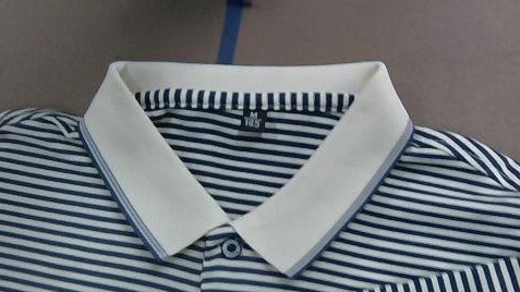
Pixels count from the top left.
**Question:** Check whether the collar measures more than 17 cm from side to side.
**Answer:** no

**Question:** What's the real length of the collar, longest dimension (cm)?
**Answer:** 16.2

